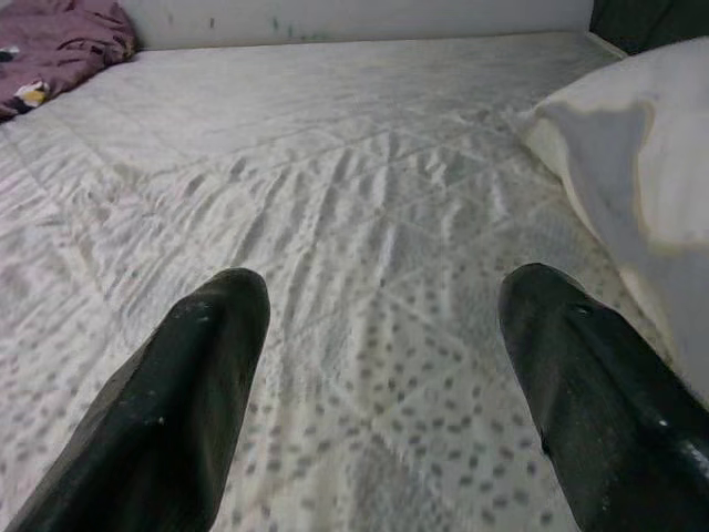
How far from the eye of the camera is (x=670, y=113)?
0.365 meters

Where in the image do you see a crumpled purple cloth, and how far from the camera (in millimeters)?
(62, 50), 1143 millimeters

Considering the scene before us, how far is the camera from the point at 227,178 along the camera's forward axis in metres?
0.607

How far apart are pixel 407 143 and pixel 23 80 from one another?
0.915 m

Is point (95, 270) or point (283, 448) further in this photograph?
point (95, 270)

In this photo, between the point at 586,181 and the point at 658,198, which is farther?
the point at 586,181

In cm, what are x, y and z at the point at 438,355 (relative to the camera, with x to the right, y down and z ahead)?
(6.2, 6.9, 34.5)

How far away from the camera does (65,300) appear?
42.3 cm

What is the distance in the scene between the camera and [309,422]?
30.3 centimetres

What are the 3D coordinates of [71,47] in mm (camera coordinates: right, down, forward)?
(-728, -556, 1150)

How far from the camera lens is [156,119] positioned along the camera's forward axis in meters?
0.825

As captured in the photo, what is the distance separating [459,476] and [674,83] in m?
0.372

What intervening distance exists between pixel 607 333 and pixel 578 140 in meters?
0.463

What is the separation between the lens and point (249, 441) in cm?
29.4

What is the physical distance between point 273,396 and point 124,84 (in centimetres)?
99.4

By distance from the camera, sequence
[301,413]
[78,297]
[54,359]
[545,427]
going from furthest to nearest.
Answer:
[78,297] > [54,359] > [301,413] > [545,427]

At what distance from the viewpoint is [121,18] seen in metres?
1.265

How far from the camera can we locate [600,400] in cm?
6.4
